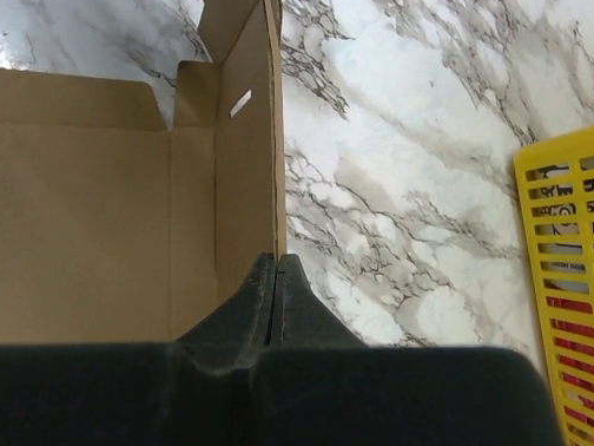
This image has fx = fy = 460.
estimated 3D distance, the surface at (x=383, y=11) to the surface at (x=47, y=321)	298 mm
nearer to lens (the surface at (x=47, y=321) / the surface at (x=470, y=110))	the surface at (x=47, y=321)
the surface at (x=238, y=46)/the surface at (x=431, y=39) closer to camera	the surface at (x=238, y=46)
the surface at (x=383, y=11) camera depth	332 mm
the surface at (x=172, y=217) observed depth	272 mm
measured depth of the surface at (x=440, y=56)	351 mm
